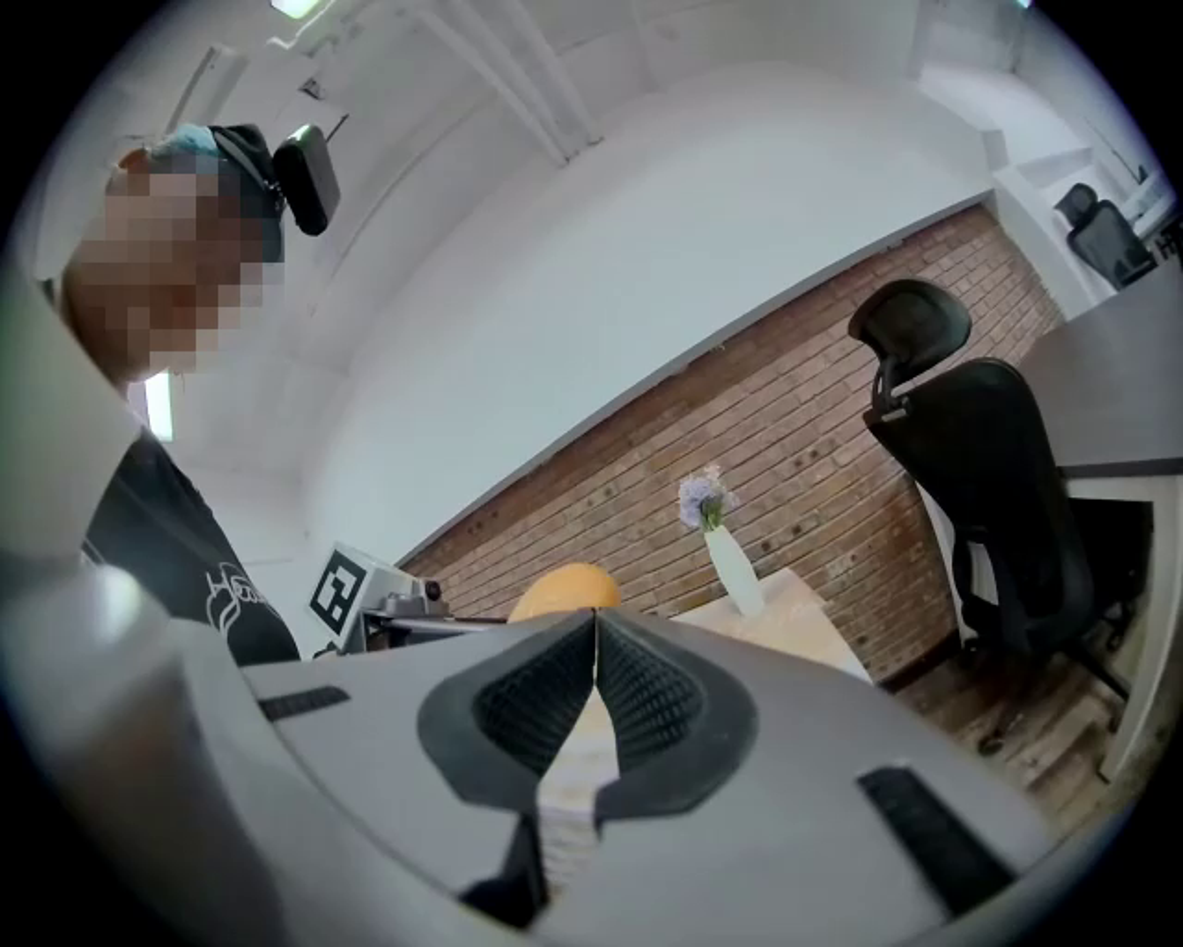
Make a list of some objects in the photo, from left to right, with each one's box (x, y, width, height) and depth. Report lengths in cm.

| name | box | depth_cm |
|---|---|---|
| purple flower | [678, 464, 60, 67] | 56.3 |
| white vase | [704, 525, 59, 93] | 55.5 |

